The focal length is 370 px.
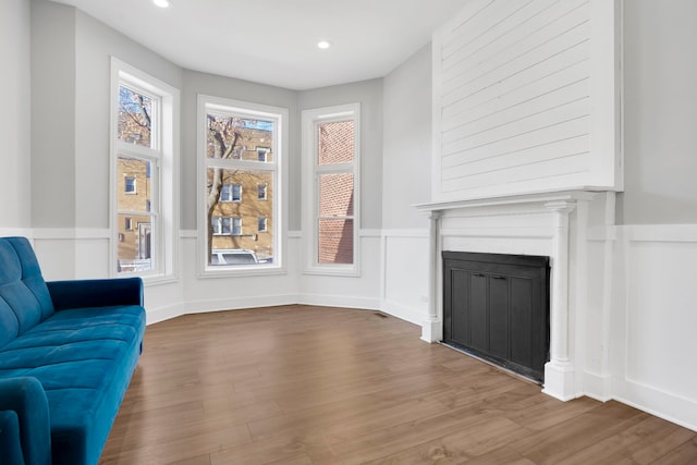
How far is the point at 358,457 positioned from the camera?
1.56 metres

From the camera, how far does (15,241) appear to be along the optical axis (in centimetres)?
221

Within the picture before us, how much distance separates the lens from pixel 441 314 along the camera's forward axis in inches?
127

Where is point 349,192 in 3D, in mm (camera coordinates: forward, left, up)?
(4707, -7, 515)

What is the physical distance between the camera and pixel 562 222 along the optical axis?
2.18 metres

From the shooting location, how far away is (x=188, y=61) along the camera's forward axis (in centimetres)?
405

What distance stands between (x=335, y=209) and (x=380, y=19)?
2.26 metres

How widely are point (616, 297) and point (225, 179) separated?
4057 millimetres

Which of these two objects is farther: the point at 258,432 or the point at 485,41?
the point at 485,41

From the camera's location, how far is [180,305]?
419 cm

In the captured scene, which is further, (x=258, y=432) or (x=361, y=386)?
(x=361, y=386)

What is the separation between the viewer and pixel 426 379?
239cm

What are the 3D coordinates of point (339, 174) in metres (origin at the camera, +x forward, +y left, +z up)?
(4.77, 0.12, 0.75)

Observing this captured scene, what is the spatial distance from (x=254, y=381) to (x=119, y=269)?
2.22m

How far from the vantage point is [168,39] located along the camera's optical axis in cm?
359

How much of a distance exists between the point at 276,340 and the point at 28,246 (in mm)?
1857

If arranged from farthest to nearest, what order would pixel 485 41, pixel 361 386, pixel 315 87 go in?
pixel 315 87 > pixel 485 41 > pixel 361 386

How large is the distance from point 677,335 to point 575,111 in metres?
1.33

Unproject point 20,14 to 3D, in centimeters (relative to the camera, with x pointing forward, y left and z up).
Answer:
(282, 252, 167)

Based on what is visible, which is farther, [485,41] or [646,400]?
[485,41]

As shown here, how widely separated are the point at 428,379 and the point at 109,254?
2999 mm

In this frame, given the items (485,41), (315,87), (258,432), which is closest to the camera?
(258,432)

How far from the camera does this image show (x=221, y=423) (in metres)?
1.84
